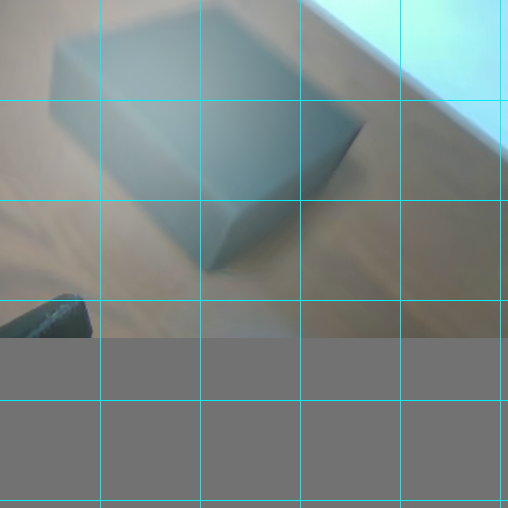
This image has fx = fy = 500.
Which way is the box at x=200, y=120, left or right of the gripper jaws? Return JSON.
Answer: {"answer": "left"}
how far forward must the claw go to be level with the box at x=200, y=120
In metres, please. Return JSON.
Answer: {"answer_m": 0.282}
